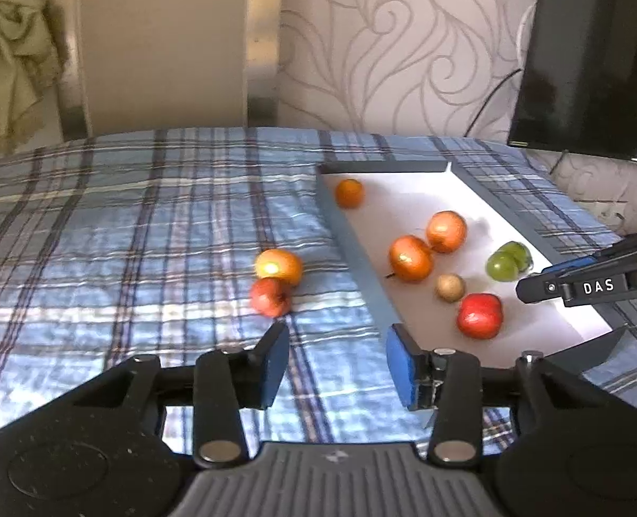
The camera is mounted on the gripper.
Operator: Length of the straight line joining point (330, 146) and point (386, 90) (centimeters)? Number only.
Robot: 24.0
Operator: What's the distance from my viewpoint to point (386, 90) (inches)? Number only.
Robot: 27.7
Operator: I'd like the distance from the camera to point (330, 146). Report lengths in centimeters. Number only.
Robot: 56.0
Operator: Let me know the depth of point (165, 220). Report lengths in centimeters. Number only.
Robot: 40.1
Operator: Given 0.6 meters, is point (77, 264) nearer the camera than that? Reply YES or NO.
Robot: YES
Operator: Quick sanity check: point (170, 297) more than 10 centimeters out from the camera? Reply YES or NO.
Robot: YES
